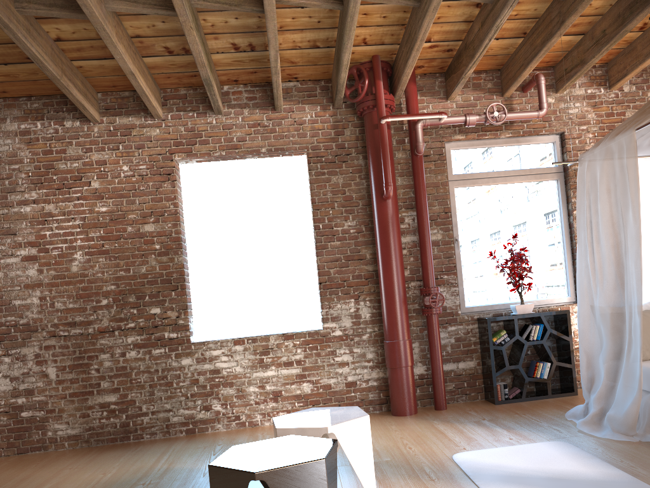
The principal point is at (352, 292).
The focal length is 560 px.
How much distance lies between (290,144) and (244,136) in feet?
1.49

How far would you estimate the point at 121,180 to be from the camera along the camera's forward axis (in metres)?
5.41

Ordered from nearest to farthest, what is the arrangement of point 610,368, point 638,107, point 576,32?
point 610,368 → point 576,32 → point 638,107

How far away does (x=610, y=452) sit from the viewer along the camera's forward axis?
12.0 feet

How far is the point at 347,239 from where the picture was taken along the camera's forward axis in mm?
5623

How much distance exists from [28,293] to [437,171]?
4.15 m

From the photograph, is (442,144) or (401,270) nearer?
(401,270)

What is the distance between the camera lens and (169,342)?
5.42m

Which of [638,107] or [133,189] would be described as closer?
[133,189]

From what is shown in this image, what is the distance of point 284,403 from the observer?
5526mm

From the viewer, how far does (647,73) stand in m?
5.97

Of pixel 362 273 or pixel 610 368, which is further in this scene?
pixel 362 273

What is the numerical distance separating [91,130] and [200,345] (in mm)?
2322

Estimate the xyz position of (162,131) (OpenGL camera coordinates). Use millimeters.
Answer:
(-1866, 1571, -5460)

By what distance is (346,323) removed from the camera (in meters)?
5.60

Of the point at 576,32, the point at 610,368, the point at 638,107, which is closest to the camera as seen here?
the point at 610,368

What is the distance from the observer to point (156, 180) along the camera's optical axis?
214 inches

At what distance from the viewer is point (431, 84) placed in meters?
5.74

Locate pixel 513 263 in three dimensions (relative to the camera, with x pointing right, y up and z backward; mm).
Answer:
(1582, 287, -5529)

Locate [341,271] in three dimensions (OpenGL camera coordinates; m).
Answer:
(-0.11, 0.21, -5.60)

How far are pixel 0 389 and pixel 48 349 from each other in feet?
1.85

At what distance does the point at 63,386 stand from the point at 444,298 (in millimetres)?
3700

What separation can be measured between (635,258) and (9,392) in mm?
5476
